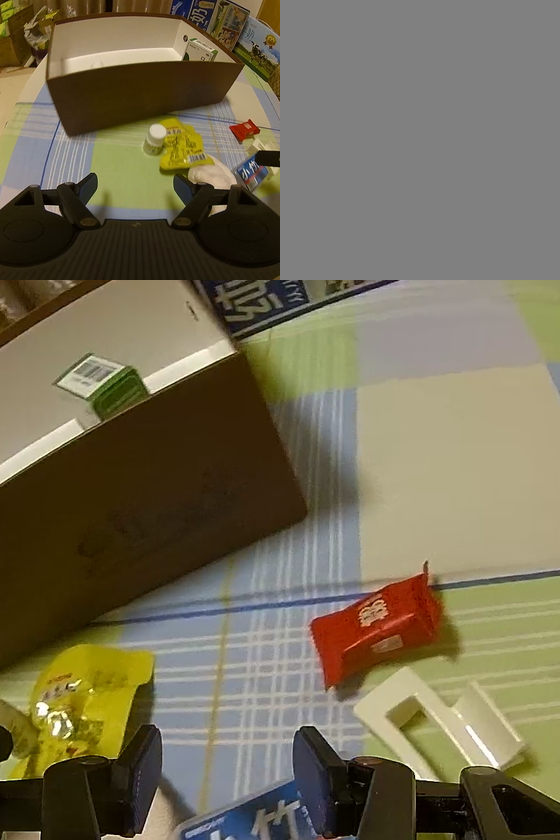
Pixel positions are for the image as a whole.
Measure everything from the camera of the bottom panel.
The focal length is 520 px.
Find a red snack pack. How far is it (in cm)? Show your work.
Position in the image: (374, 627)
Endpoints: (362, 598), (394, 659)
Apparent size = sqrt((394 - 362)**2 + (659 - 598)**2) = 69 px
Physical size ~ 3.2 cm
Depth = focal length * physical size / apparent size = 520 * 3.2 / 69 = 24.1 cm
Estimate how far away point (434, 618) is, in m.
0.216
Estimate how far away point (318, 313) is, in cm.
41.2
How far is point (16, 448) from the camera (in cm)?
46.2
